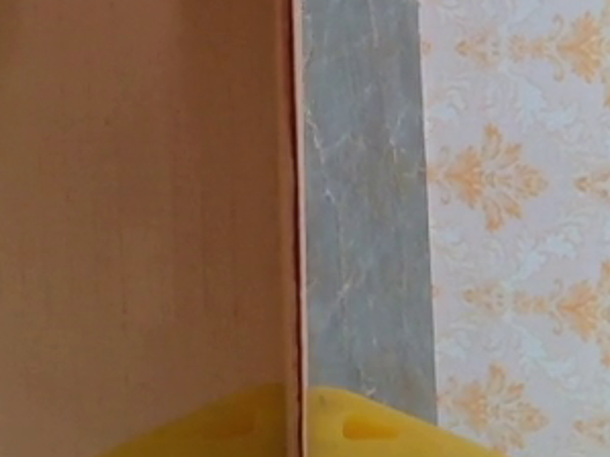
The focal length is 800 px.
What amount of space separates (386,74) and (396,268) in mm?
103

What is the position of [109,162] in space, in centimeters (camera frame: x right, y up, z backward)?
(-3.2, 1.1, -13.1)

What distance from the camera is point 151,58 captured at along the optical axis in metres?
0.128

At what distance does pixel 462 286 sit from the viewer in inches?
18.47

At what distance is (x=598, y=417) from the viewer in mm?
459

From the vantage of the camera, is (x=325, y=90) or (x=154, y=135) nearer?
(x=154, y=135)

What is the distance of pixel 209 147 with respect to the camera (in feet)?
0.430

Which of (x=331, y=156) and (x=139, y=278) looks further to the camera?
(x=331, y=156)

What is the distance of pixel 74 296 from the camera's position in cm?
13.4

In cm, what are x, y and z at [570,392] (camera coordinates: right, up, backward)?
(14.9, -9.1, -46.2)

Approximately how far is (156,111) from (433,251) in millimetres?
354

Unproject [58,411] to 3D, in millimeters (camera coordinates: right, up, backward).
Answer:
(-41, -30, -136)

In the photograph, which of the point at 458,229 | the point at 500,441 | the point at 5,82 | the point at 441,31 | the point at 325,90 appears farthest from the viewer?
the point at 500,441

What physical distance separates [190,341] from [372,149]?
0.838ft

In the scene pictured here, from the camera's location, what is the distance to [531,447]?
1.595ft

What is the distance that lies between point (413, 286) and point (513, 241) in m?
0.061

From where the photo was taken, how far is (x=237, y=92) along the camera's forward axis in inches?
5.09

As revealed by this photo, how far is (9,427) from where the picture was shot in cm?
13.6

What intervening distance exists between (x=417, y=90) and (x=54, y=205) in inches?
12.46

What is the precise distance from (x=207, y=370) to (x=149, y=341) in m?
0.011

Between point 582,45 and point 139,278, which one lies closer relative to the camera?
point 139,278

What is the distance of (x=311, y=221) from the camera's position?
13.13 inches

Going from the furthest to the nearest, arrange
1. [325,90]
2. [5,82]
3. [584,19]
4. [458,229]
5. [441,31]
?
[458,229] → [441,31] → [584,19] → [325,90] → [5,82]
